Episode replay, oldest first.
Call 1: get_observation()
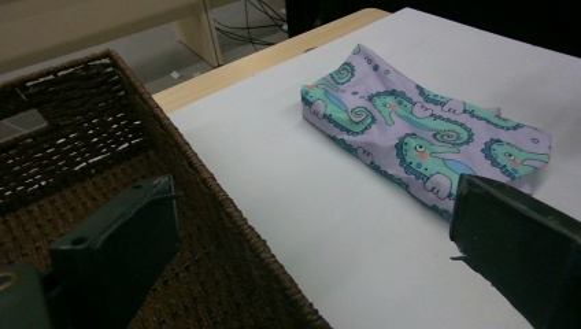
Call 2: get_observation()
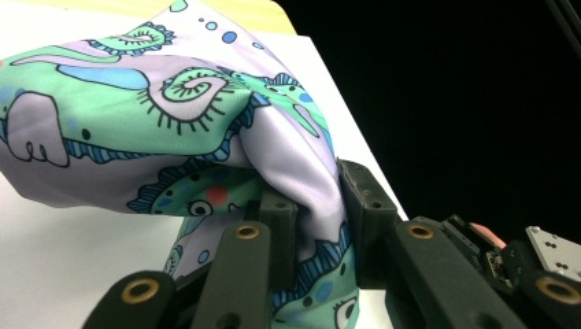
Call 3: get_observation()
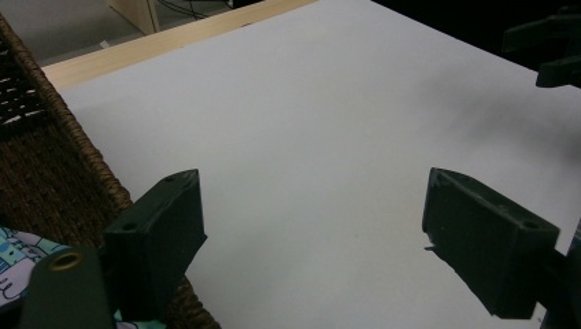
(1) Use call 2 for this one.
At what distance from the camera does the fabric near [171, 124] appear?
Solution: 7.8 centimeters
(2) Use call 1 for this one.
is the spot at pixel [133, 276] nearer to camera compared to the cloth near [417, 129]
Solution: yes
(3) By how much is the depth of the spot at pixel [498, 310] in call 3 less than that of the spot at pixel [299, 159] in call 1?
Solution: 27.8 centimeters
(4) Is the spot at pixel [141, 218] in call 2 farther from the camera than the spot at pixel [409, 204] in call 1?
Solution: no
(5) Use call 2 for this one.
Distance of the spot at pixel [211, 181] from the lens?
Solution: 9.1 centimeters
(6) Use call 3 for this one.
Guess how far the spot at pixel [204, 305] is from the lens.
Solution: 21.8 centimeters
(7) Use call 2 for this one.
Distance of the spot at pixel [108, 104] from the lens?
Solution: 7.7 centimeters
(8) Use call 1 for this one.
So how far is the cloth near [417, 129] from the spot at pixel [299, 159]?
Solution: 13.4 centimeters
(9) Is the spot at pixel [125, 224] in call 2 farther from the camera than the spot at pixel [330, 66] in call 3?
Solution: no
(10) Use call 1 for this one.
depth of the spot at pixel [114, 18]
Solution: 137.9 centimeters
